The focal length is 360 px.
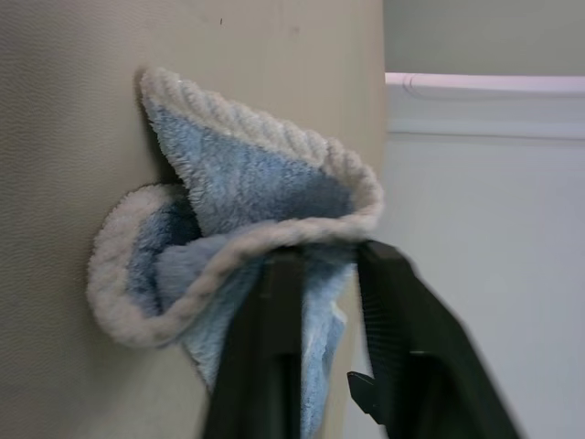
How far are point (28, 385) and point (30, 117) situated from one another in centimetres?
6.2

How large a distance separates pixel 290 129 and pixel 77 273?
0.219 ft

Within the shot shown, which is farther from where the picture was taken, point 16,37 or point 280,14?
point 280,14

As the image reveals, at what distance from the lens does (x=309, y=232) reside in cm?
8.5

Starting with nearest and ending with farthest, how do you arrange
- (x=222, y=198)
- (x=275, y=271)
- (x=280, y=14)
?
(x=275, y=271), (x=222, y=198), (x=280, y=14)

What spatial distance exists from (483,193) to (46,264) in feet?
2.88

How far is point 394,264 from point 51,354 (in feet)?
0.28

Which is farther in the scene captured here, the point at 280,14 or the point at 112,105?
the point at 280,14

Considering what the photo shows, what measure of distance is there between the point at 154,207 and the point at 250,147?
0.104 feet

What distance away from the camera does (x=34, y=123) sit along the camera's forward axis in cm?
7.8

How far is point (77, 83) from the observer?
86 mm

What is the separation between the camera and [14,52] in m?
0.07

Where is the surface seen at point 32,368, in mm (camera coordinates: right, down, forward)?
(-61, 35, 83)

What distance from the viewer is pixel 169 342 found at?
8.0cm

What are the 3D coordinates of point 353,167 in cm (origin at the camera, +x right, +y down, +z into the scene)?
(1.7, -1.5, 10.1)

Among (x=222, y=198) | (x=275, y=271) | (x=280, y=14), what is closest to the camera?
(x=275, y=271)

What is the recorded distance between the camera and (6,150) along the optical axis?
74 mm

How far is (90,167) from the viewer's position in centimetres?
9.2

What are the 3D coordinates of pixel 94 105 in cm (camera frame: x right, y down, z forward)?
(-5.1, -3.0, 9.1)

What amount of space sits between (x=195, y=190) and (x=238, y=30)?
95 millimetres

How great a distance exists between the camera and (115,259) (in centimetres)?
8.9

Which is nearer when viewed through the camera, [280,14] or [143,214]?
[143,214]

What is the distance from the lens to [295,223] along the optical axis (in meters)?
0.09
